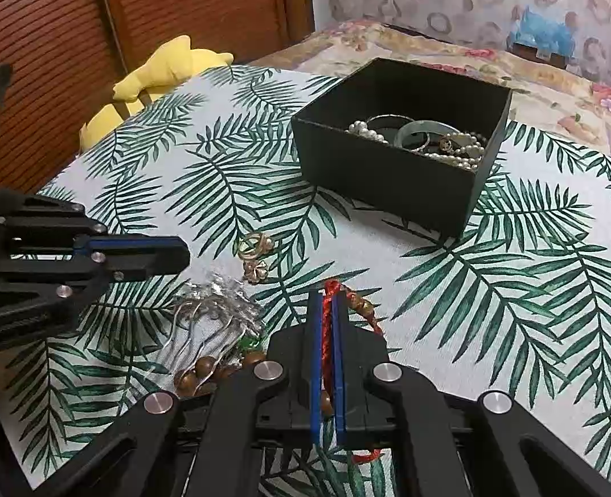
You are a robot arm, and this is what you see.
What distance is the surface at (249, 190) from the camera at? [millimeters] 272 millimeters
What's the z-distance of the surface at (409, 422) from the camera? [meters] 0.064 meters
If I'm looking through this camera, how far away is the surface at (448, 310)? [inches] 7.2 inches
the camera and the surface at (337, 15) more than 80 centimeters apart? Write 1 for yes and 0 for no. 1
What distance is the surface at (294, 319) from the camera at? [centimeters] 19.6 centimeters
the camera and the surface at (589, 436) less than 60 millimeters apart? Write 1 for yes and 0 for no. 0
